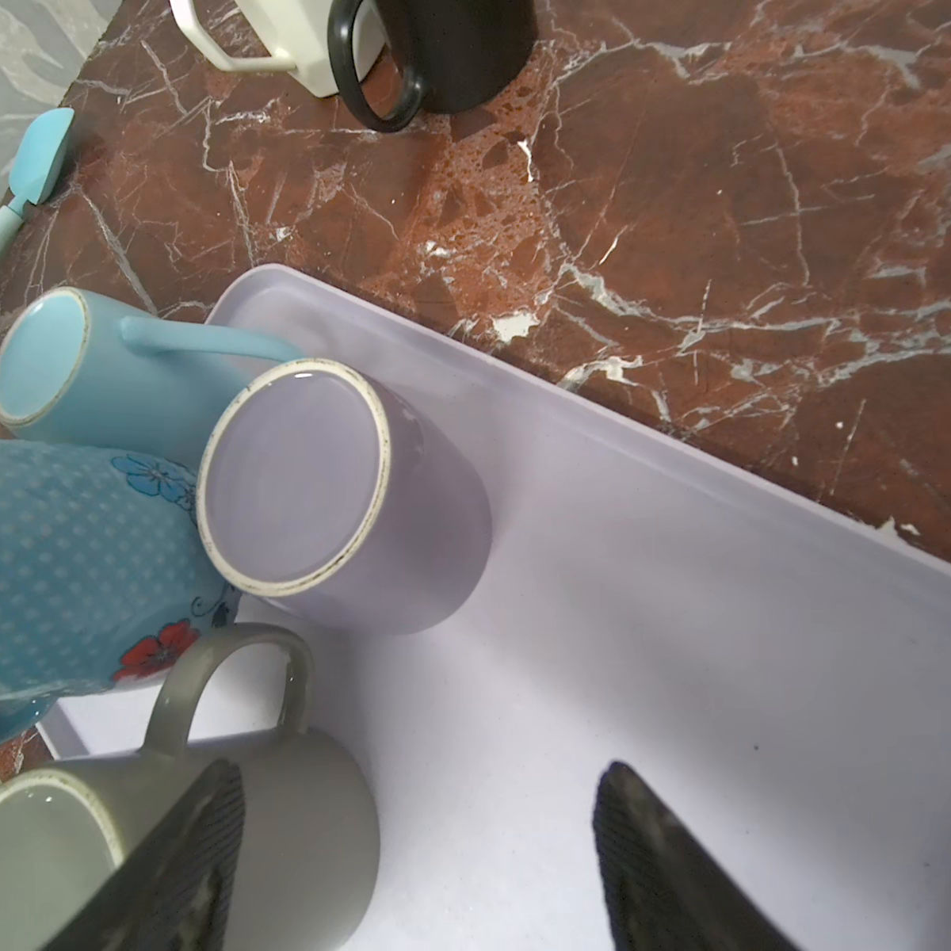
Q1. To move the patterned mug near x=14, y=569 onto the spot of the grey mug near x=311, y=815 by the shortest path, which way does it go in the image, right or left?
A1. Right.

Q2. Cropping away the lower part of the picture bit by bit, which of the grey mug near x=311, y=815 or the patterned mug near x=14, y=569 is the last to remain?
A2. The patterned mug.

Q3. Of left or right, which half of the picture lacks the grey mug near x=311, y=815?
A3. Right.

